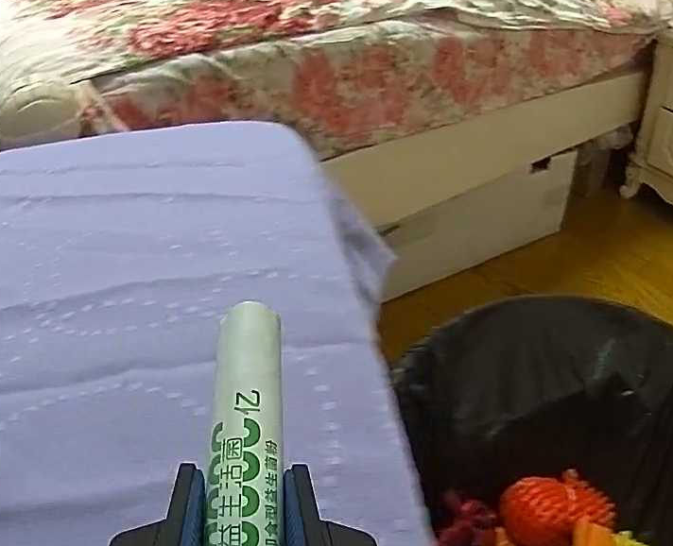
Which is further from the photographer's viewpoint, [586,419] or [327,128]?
[327,128]

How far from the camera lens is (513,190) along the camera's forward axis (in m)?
1.270

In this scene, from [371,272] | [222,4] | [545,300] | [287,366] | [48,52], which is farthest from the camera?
[222,4]

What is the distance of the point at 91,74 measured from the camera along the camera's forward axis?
22.48 inches

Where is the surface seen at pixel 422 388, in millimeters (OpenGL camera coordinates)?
(48, -63, -318)

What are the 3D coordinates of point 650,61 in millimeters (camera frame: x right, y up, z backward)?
(927, 626, -1443)

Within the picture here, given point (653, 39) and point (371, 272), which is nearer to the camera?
point (371, 272)

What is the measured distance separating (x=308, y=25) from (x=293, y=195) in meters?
0.519

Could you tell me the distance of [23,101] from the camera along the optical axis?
1.593 feet

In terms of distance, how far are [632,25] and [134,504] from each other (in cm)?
151.0

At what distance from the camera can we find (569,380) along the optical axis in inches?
13.92

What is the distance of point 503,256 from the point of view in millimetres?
1380

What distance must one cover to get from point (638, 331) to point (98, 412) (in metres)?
0.336

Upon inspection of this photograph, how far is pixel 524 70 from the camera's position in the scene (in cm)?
106.1

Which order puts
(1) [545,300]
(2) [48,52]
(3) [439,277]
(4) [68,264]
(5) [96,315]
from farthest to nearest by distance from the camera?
(3) [439,277]
(2) [48,52]
(1) [545,300]
(4) [68,264]
(5) [96,315]

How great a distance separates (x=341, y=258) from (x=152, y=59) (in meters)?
0.468

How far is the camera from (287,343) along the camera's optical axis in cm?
22.0

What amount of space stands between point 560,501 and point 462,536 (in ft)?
0.211

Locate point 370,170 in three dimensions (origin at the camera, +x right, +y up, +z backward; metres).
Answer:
(0.056, 0.164, -0.925)

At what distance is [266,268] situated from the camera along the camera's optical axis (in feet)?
0.847

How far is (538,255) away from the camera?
1.393 m

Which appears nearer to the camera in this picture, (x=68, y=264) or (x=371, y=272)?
(x=68, y=264)

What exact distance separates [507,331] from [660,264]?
130.0cm
